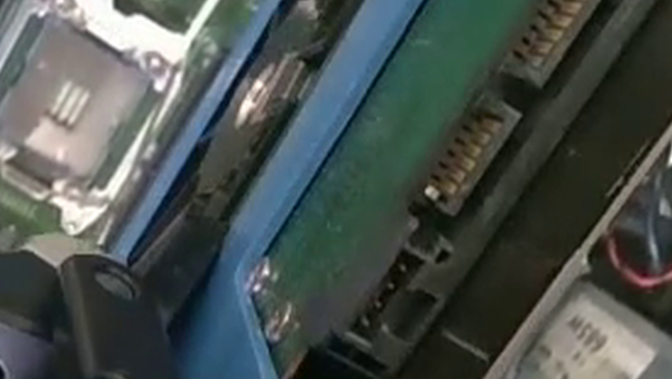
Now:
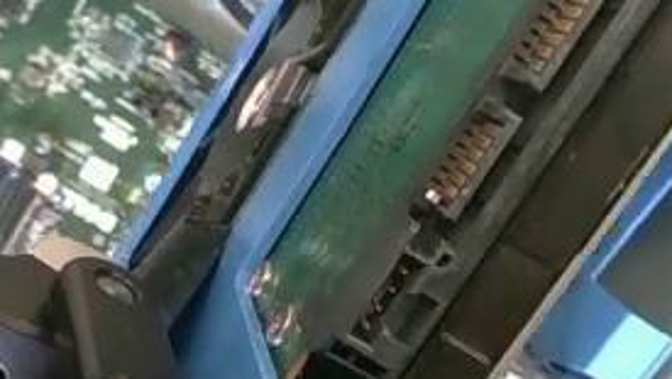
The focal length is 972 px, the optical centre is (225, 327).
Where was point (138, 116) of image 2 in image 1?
hidden
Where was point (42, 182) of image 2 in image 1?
hidden
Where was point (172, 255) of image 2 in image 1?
on the gripper
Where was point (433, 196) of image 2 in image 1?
moved
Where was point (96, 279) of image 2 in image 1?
on the gripper
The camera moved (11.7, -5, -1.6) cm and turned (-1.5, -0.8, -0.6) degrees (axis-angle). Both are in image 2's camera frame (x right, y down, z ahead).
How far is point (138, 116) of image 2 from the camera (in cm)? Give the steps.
Same point in image 1: hidden, so can't triangulate
Depth ≈ 45.2 cm
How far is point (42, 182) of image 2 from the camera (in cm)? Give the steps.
Same point in image 1: hidden, so can't triangulate
Depth ≈ 45.9 cm
